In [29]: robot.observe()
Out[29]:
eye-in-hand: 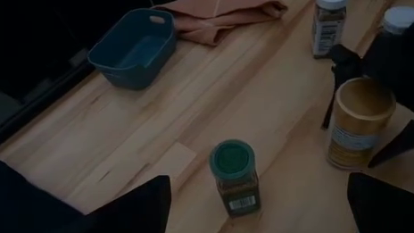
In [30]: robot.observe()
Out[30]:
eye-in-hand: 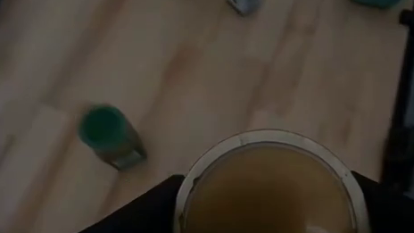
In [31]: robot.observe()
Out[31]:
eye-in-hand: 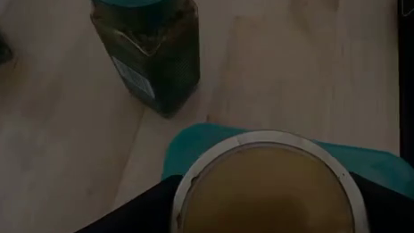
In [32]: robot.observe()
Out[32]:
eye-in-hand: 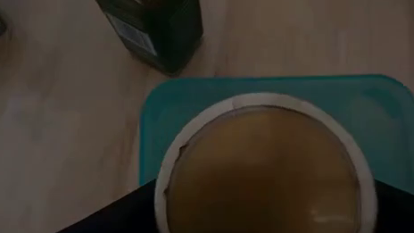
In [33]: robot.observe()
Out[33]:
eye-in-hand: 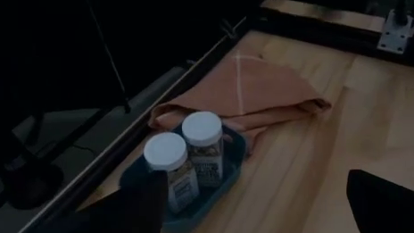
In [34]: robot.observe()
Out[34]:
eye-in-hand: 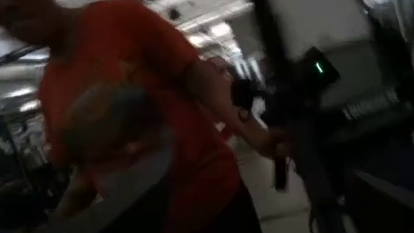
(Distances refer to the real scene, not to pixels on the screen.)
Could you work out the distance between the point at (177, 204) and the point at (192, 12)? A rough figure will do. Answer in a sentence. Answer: I get 3779 mm.
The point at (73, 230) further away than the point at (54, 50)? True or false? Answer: false
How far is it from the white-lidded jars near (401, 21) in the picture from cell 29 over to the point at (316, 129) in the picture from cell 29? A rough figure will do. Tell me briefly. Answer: roughly 173 mm
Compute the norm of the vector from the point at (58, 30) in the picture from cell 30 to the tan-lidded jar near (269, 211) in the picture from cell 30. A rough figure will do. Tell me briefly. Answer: Roughly 462 mm.
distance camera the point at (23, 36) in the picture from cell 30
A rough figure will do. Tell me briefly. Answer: Depth: 448 mm.
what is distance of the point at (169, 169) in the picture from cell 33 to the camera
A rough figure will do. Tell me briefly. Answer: Roughly 303 mm.
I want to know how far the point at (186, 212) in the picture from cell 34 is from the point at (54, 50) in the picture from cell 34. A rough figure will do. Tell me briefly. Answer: roughly 507 mm
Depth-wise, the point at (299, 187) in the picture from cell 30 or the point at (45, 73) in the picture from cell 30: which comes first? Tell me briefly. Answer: the point at (299, 187) in the picture from cell 30
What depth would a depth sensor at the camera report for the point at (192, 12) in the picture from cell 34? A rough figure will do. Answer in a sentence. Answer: It's 4131 mm away.
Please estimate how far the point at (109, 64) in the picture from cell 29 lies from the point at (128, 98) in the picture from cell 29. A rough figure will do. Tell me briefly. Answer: Around 83 mm.
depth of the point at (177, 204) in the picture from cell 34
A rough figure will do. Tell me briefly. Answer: Looks like 736 mm.
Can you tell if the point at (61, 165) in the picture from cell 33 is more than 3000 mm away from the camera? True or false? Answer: false
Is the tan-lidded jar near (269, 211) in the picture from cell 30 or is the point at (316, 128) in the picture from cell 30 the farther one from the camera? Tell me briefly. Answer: the point at (316, 128) in the picture from cell 30
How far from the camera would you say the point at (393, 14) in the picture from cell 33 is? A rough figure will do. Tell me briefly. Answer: Estimated at 658 mm.
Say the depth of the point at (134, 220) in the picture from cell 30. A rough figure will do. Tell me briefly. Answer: About 66 mm from the camera.
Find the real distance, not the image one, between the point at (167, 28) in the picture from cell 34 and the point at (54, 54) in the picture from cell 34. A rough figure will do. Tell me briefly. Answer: Close to 276 mm.
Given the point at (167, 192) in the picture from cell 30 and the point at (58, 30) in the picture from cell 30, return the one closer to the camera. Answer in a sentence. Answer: The closer one is the point at (167, 192) in the picture from cell 30.
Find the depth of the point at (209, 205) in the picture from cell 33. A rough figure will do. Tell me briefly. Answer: Depth: 347 mm.
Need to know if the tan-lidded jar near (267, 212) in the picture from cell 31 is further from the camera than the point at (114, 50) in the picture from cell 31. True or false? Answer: false
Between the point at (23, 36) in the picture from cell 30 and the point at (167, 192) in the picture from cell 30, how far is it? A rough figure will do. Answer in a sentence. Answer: They're about 464 mm apart.
